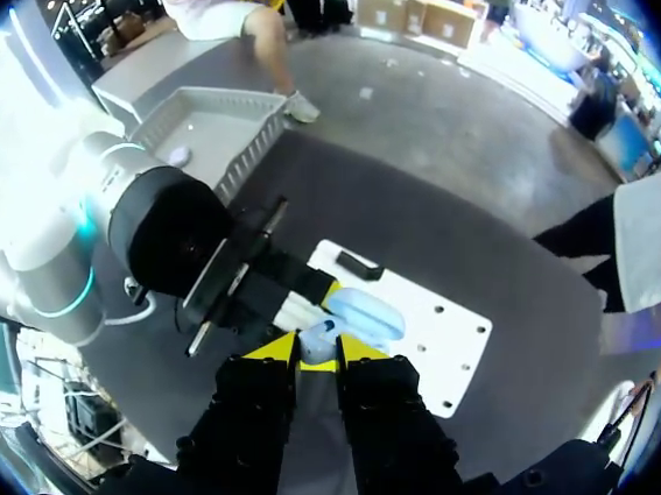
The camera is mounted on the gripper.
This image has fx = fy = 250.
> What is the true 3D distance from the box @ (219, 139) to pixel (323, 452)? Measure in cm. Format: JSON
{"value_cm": 59.4}
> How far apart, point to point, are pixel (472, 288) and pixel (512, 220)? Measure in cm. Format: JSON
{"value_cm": 117.0}
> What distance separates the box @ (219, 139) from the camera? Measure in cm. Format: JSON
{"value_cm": 44.7}
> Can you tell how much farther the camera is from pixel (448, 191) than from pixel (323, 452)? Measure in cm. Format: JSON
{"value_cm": 12.9}
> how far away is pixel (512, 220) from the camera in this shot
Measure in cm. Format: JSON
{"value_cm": 112.9}
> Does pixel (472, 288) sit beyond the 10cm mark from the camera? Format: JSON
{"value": true}
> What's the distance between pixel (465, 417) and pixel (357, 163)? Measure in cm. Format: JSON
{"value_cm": 45.1}
